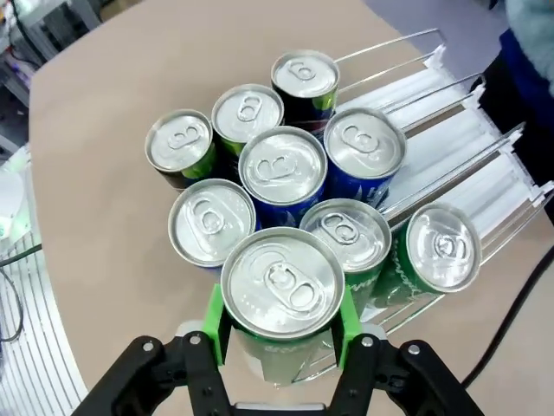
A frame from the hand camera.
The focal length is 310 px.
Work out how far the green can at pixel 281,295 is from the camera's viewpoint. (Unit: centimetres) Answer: 11.5
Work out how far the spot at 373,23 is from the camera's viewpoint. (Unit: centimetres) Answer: 39.8
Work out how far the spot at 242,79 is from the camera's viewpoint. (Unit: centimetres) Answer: 38.0
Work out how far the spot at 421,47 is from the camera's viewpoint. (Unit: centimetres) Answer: 146.3
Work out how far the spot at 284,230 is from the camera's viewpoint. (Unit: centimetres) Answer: 12.8
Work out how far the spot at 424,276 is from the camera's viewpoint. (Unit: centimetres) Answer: 14.9
